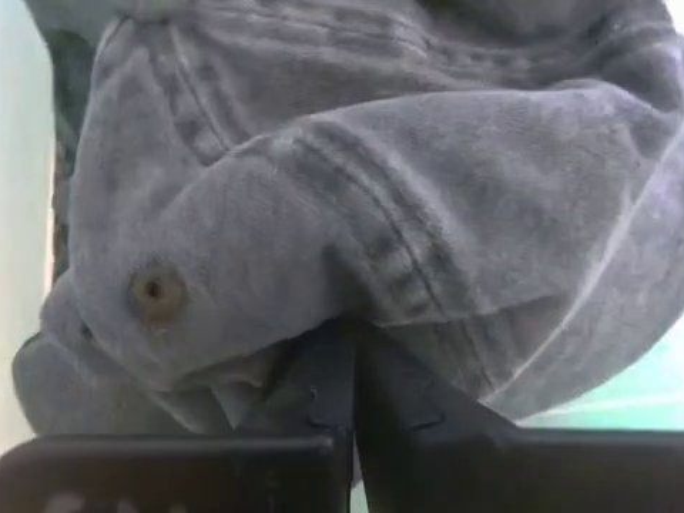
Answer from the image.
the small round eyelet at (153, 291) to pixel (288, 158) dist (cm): 3.8
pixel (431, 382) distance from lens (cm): 7.4
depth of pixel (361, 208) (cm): 8.9
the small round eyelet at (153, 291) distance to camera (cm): 8.9
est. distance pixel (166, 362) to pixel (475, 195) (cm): 7.1
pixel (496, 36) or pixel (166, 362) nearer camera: pixel (166, 362)
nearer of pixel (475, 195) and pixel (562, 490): pixel (562, 490)
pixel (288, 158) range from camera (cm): 9.1
